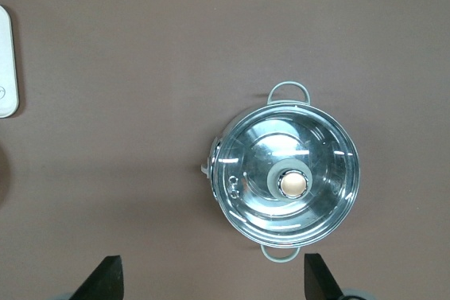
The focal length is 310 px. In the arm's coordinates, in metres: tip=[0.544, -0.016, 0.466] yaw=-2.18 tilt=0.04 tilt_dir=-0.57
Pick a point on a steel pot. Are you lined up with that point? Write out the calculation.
Steel pot: at (288, 182)
Spot straight below the gripper: (226, 166)
Error right in the picture ≈ 0.091 m
Error up in the picture ≈ -0.016 m
Picture right, in the arm's axes = (cos(yaw), sin(yaw)) = (cos(-2.18), sin(-2.18)) = (-0.572, -0.820)
Picture up, in the arm's axes = (-sin(yaw), cos(yaw)) = (0.820, -0.572)
Move = error right × picture right + error up × picture up = 0.091 × (-0.572, -0.820) + (-0.016) × (0.820, -0.572) = (-0.065, -0.065) m
New position = tip + move = (0.544, -0.016) + (-0.065, -0.065) = (0.479, -0.081) m
Distance to move = √((-0.065)² + (-0.065)²) = 0.092 m
Lined up (within 0.02 m)? 0.092 ≥ 0.02, so no
